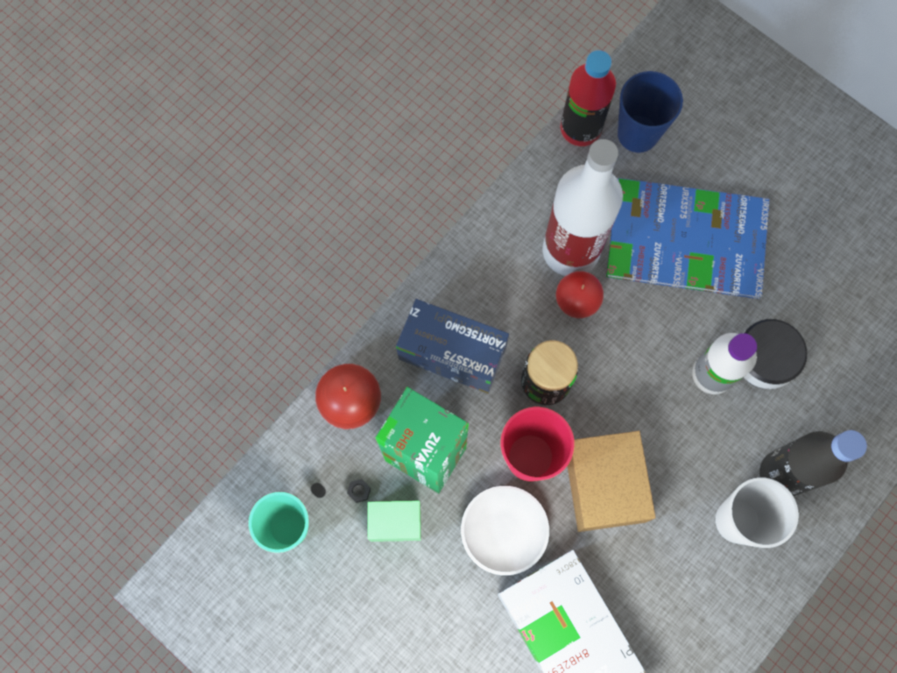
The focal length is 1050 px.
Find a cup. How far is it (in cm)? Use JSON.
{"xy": [758, 514], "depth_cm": 128.9}
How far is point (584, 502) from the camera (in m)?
1.23
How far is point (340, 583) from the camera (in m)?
1.27
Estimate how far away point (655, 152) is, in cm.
141.9
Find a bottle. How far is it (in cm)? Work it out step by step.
Location: (813, 460)
Edge pixels: (801, 436), (826, 485)
Span in pixels = sqrt((826 - 801)**2 + (485 - 436)**2) = 55 px
Real span ~ 5.9 cm
Distance from the camera = focal length * real span / span in pixels = 1050 * 5.9 / 55 = 112.6 cm
